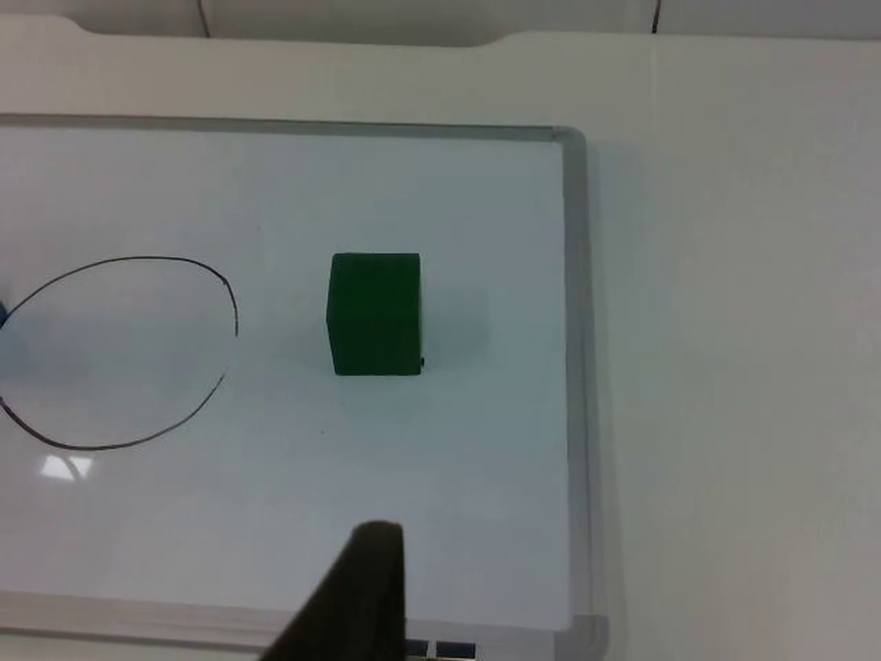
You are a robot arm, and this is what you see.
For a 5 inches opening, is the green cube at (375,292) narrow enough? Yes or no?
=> Yes.
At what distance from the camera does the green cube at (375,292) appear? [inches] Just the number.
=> 17
